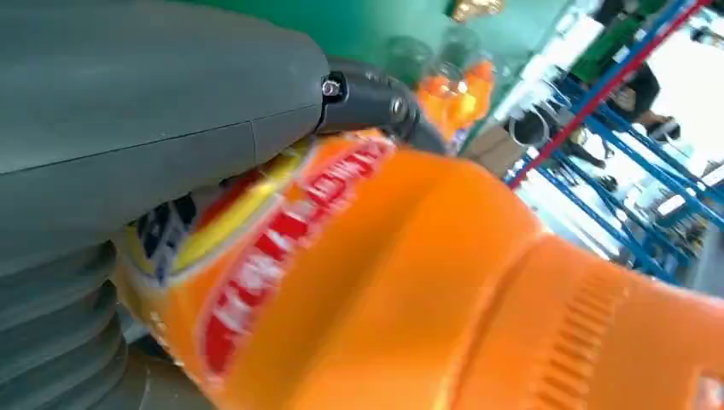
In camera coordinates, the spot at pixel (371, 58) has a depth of 15.6in.
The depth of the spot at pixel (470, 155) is 38.9in.
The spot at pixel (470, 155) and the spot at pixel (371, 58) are 25.7in apart.
